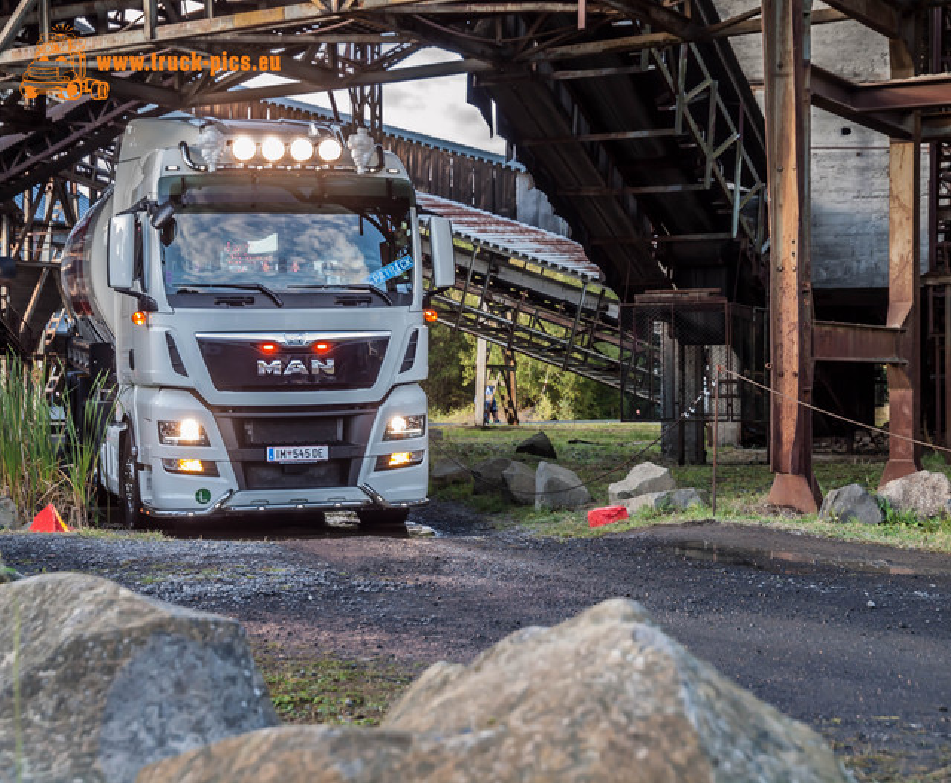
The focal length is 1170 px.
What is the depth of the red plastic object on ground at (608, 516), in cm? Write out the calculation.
Edge pixels: (587, 520), (627, 510)
Actual span ≈ 37.5 cm
Span in pixels = √((627 − 587)² + (520 − 510)²) = 41 px
Distance from the camera = focal length × actual span / span in pixels = 1170 × 37.5 / 41 = 1070.1 cm
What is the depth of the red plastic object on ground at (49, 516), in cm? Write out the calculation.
Edge pixels: (28, 530), (70, 530)
Actual span ≈ 36.0 cm
Span in pixels = 70 − 28 = 42 px
Distance from the camera = focal length × actual span / span in pixels = 1170 × 36.0 / 42 = 1002.9 cm
